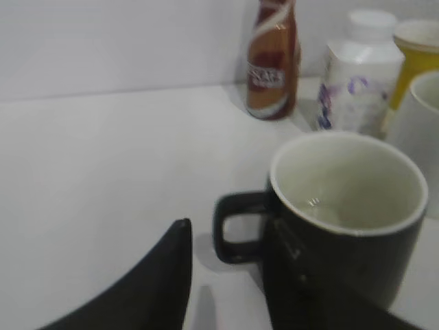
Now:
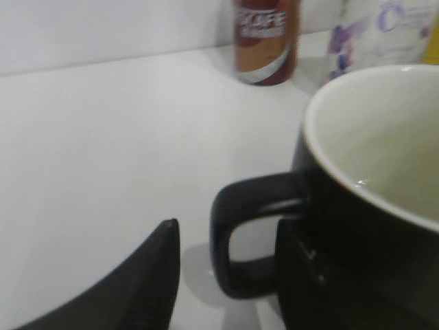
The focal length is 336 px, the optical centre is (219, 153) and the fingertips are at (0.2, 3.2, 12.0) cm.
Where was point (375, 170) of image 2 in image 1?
[326, 194]
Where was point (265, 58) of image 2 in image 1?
[269, 101]
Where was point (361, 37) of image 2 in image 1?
[337, 97]
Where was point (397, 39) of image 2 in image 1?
[364, 100]
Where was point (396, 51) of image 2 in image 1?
[364, 107]
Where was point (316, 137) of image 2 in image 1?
[275, 176]
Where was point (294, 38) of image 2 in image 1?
[293, 86]
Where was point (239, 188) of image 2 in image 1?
[230, 199]
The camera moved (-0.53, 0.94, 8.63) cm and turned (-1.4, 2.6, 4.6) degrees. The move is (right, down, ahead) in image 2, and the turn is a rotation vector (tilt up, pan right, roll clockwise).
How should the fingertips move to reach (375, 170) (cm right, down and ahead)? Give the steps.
In image 1: (326, 194)
Lens distortion: small
Corrected for the turn = (326, 194) rotated by (1.4, -2.6, -4.6) degrees = (312, 177)
Shift in x = 312 − 375 = -63 px
Pixels from centre = 312 − 219 = 93 px
Depth = (focal length × move right − pixels from centre × move ahead) / shift = (336 × (-0.53) − 93 × 8.63) / (-63) = (-178.08 − 802.59) / (-63) = -980.67 / (-63) = 15.6 cm
Right of the camera = (x − centre x) × depth / focal length = (375 − 219) × 15.6 / 336 = 7.2 cm
Down from the camera = (y − centre y) × depth / focal length = (170 − 153) × 15.6 / 336 = 0.8 cm
From the fingertips = (right, down, depth) − fingertips = (7.2, 0.8, 15.6) − (0.2, 3.2, 12.0) = (7.0, -2.4, 3.6) cm
Would the fingertips close on that exact spot? no
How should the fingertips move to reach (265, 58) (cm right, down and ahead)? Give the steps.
In image 1: (269, 101)
Lens distortion: small
Corrected for the turn = (269, 101) rotated by (1.4, -2.6, -4.6) degrees = (249, 90)
Shift in y = 90 − 58 = 32 px
Pixels from centre = 90 − 153 = -63 px
Depth = (focal length × move down − pixels from centre × move ahead) / shift = (336 × 0.94 − (-63) × 8.63) / 32 = (315.84 − (-543.69)) / 32 = 859.53 / 32 = 26.9 cm
Right of the camera = (x − centre x) × depth / focal length = (265 − 219) × 26.9 / 336 = 3.7 cm
Down from the camera = (y − centre y) × depth / focal length = (58 − 153) × 26.9 / 336 = -7.6 cm
From the fingertips = (right, down, depth) − fingertips = (3.7, -7.6, 26.9) − (0.2, 3.2, 12.0) = (3.5, -10.8, 14.9) cm
Would the fingertips close on that exact spot? no
